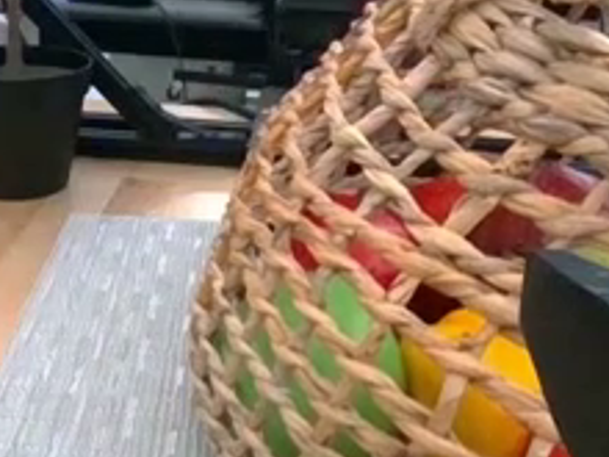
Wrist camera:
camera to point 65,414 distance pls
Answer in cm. 42.4 cm
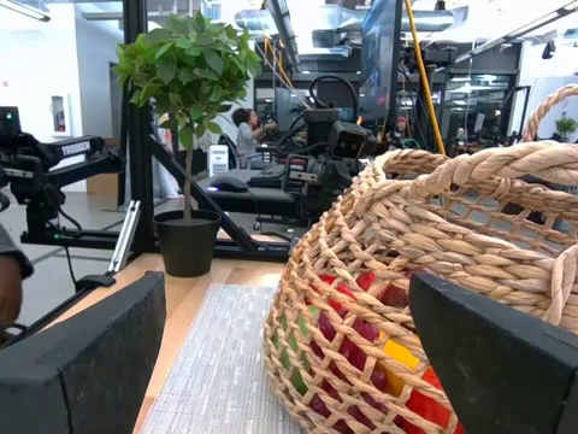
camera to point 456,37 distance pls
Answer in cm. 546.9 cm
